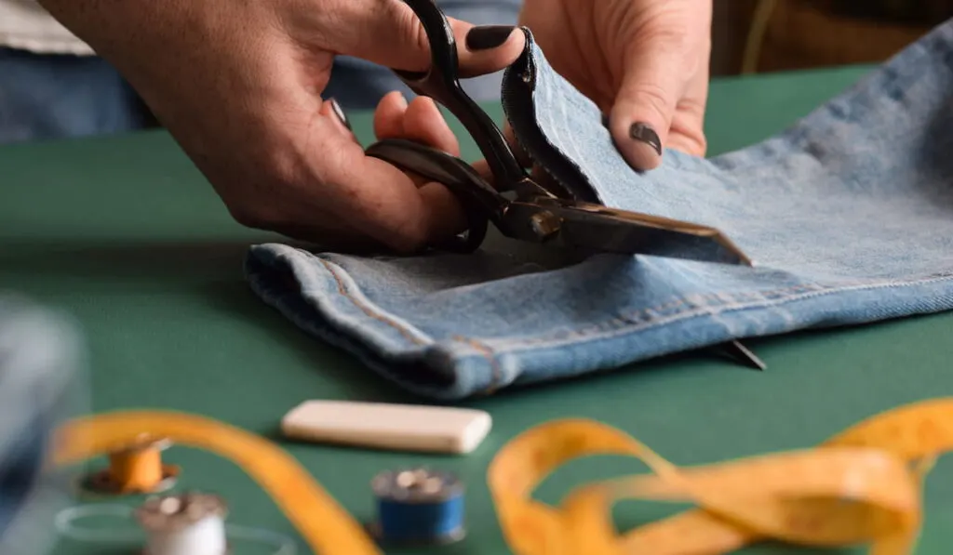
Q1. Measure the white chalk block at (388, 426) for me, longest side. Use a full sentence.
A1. The real-world length of the white chalk block at (388, 426) comes to approximately 51 millimetres.

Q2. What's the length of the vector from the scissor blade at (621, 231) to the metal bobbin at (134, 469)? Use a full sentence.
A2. The vector from the scissor blade at (621, 231) to the metal bobbin at (134, 469) has a length of 159 millimetres.

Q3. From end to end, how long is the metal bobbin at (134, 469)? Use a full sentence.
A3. The length of the metal bobbin at (134, 469) is about 23 millimetres.

